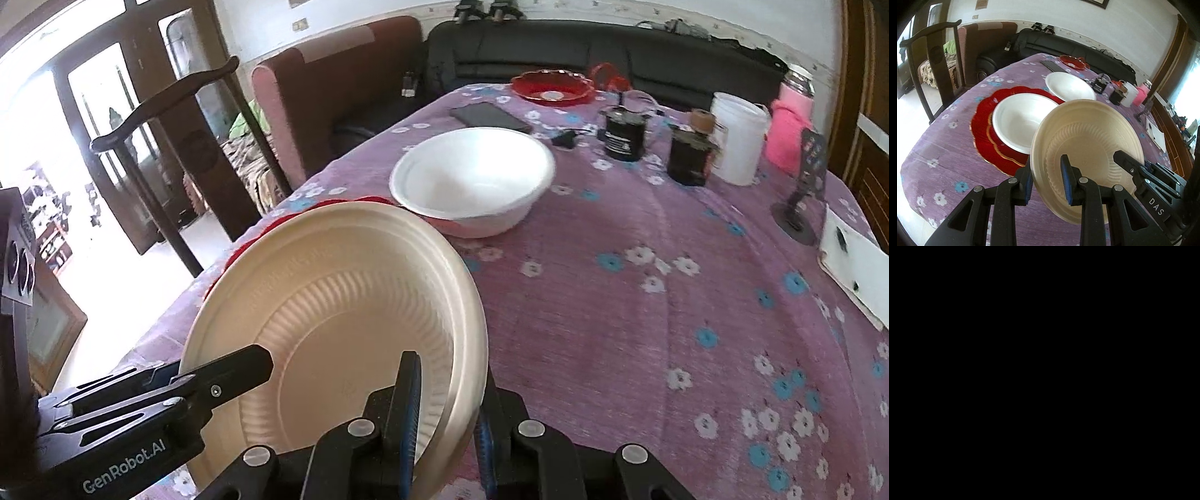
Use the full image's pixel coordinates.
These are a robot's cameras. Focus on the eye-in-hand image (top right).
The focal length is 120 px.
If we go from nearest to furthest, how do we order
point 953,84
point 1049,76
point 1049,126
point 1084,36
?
point 1049,126 < point 1049,76 < point 953,84 < point 1084,36

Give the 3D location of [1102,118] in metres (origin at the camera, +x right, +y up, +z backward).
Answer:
(0.074, 0.012, -0.146)

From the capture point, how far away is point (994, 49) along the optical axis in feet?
3.644

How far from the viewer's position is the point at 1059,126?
0.136m

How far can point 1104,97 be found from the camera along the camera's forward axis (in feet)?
1.486

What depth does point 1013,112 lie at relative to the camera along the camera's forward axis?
0.707 ft

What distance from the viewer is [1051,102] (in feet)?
0.750

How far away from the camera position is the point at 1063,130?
14.5cm

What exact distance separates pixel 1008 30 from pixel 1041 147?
177.3 centimetres

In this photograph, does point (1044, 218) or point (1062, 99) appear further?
point (1062, 99)

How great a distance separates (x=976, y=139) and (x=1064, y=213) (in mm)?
145

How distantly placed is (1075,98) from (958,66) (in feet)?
2.533

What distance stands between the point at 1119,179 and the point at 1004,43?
1792 millimetres

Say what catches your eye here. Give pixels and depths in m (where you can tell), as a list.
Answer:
- purple tablecloth [944, 148]
- white bowl [1019, 121]: 0.227 m
- cream plate [1086, 149]: 0.153 m
- red plate [981, 121]: 0.172 m

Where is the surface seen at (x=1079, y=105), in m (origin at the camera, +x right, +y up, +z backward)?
(0.038, 0.027, -0.137)

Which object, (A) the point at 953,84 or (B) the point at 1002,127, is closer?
(B) the point at 1002,127

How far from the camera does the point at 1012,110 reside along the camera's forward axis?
211 millimetres

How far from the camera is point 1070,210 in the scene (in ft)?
0.283
